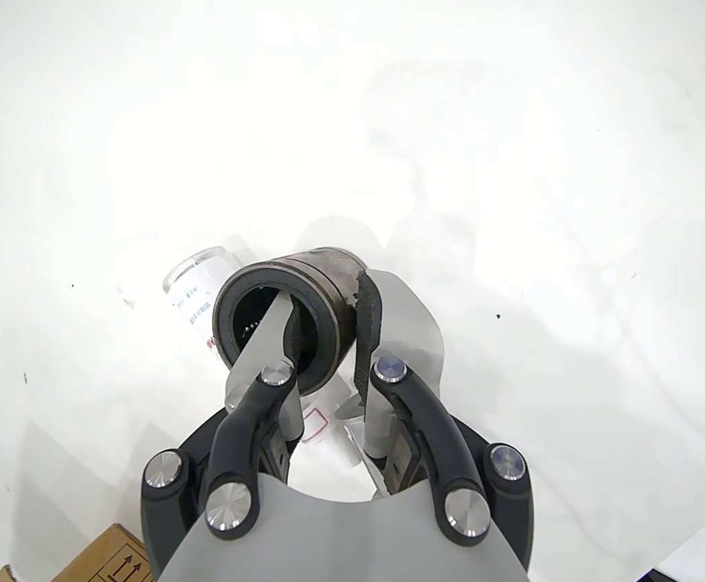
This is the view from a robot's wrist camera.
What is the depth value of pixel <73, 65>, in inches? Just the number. 7.7
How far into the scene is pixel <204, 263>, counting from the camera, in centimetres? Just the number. 15.8
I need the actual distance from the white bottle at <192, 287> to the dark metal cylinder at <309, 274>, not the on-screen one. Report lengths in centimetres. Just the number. 7.6
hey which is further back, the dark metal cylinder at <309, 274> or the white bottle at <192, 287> white bottle
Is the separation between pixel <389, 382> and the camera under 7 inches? yes
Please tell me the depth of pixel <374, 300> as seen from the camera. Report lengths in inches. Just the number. 4.3
